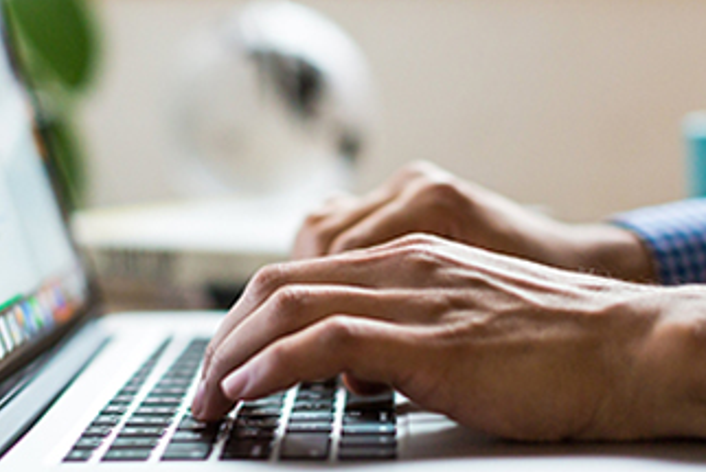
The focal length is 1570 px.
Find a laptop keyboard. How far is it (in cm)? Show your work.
Location: (240, 431)
Edges: (90, 422), (393, 426)
Size in the image = √((393 - 90)² + (426 - 422)²) = 303 px
Real size ≈ 11.0 cm
Depth = focal length · real size / size in the image = 1570 · 11.0 / 303 = 57.0 cm
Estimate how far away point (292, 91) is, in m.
1.076
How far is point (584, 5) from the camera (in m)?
1.339
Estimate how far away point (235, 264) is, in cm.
89.6
